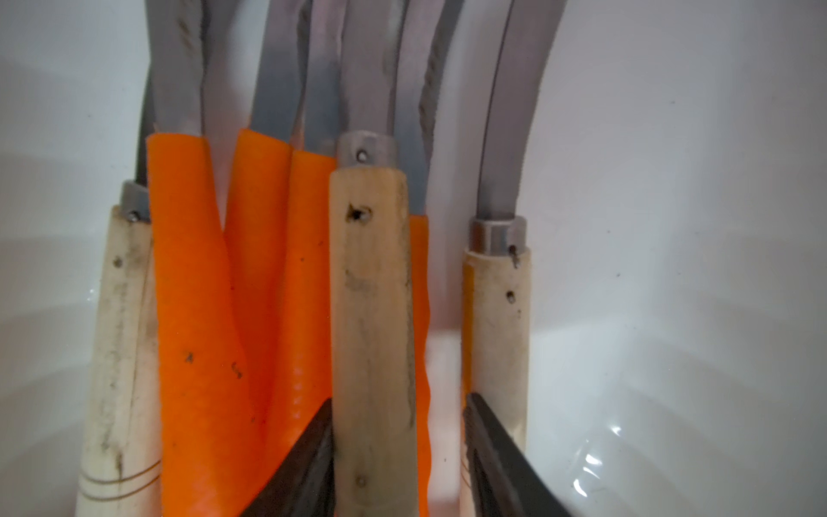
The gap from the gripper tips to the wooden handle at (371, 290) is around 51 millimeters.
